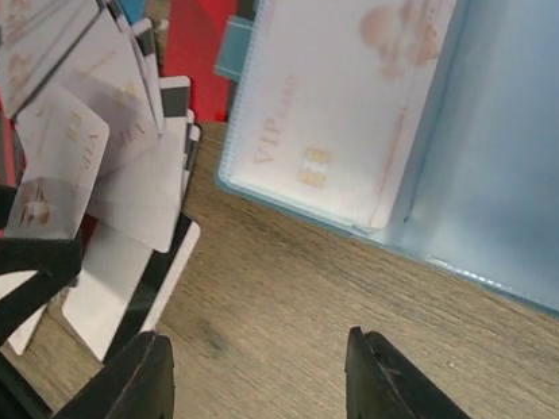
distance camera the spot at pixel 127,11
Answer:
23 cm.
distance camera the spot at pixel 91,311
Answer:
25 cm.
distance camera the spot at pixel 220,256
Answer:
21 cm.
